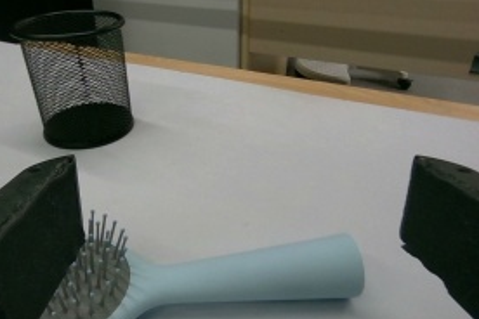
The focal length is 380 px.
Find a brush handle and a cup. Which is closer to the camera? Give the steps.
Brush handle: at (311, 269), depth ≈ 17.6 cm
Cup: at (72, 40), depth ≈ 27.6 cm
Depths: 17.6 < 27.6
Closer to the camera: brush handle
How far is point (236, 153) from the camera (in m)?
0.313
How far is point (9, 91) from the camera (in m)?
0.444
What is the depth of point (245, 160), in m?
0.304
